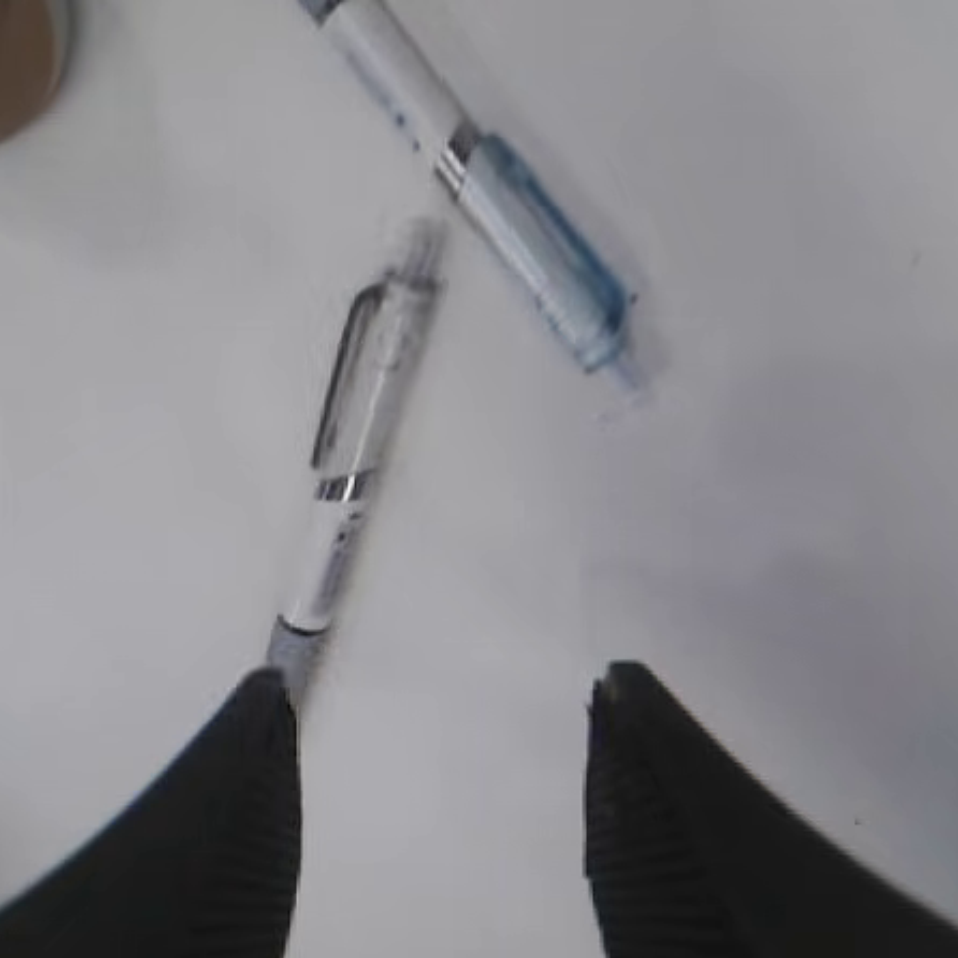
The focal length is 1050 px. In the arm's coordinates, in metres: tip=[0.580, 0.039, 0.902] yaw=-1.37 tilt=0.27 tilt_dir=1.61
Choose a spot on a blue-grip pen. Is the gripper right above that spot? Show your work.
Blue-grip pen: at (497, 181)
Where the gripper would land: (565, 409)
Offset right in the image ~ -0.015 m
Offset up in the image ~ 0.046 m
Image right, in the arm's axes = (cos(yaw), sin(yaw)) = (cos(-1.37), sin(-1.37)) = (0.199, -0.980)
Image up, in the arm's axes = (-sin(yaw), cos(yaw)) = (0.980, 0.199)
Move = offset right * image right + offset up * image up = -0.015 * (0.199, -0.980) + 0.046 * (0.980, 0.199) = (0.042, 0.024) m
New position = tip + move = (0.580, 0.039) + (0.042, 0.024) = (0.622, 0.063) m
Length of the move = sqrt(0.042**2 + 0.024**2) = 0.048 m
Lined up (within 0.02 m)? 0.048 >= 0.02, so no
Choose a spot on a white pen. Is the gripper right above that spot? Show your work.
White pen: at (359, 452)
Where the gripper would land: (565, 409)
Offset right in the image ~ -0.043 m
Offset up in the image ~ -0.012 m
Image right, in the arm's axes = (cos(yaw), sin(yaw)) = (cos(-1.37), sin(-1.37)) = (0.199, -0.980)
Image up, in the arm's axes = (-sin(yaw), cos(yaw)) = (0.980, 0.199)
Move = offset right * image right + offset up * image up = -0.043 * (0.199, -0.980) + (-0.012) * (0.980, 0.199) = (-0.020, 0.040) m
New position = tip + move = (0.580, 0.039) + (-0.020, 0.040) = (0.560, 0.079) m
Length of the move = sqrt((-0.020)**2 + 0.040**2) = 0.045 m
Lined up (within 0.02 m)? 0.045 >= 0.02, so no
